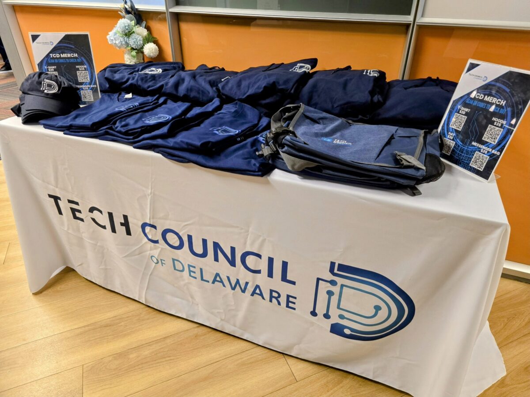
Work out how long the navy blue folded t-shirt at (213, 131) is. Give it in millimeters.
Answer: 412 millimeters.
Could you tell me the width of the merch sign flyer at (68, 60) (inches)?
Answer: 7.7 inches.
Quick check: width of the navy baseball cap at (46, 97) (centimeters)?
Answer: 16.9 centimeters.
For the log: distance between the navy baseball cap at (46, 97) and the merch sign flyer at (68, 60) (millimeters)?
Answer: 175 millimeters.
